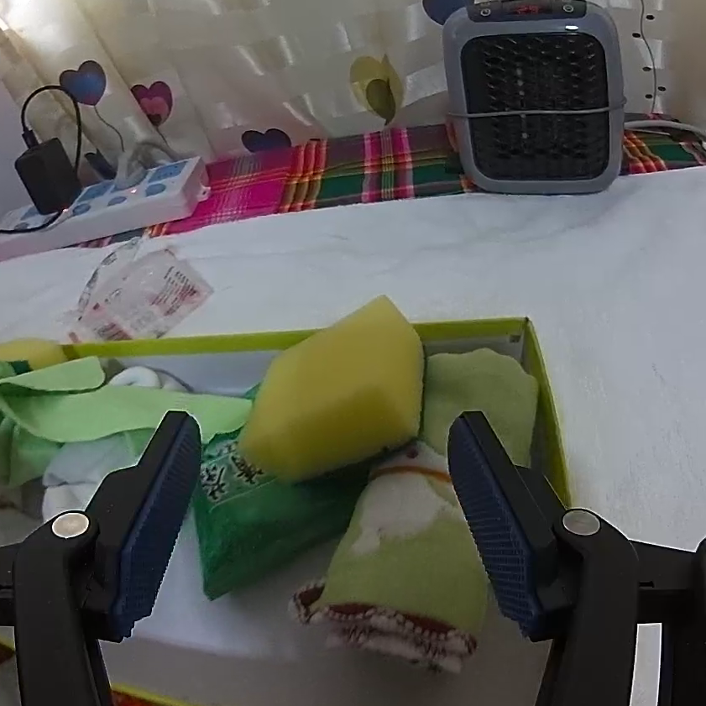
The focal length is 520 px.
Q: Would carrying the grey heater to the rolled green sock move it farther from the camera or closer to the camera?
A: closer
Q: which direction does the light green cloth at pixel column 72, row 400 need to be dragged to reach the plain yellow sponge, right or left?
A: right
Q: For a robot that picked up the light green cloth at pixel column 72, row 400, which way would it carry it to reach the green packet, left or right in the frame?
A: right
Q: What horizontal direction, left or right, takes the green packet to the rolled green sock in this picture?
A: right
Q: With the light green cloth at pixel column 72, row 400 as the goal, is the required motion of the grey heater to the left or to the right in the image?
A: left
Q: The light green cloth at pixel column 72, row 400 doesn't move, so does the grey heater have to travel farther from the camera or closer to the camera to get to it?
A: closer
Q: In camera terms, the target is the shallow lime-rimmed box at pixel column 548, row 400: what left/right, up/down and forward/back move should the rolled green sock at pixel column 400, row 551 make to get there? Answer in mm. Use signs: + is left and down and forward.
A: [-55, -29, 39]
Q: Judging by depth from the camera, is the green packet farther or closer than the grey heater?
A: closer
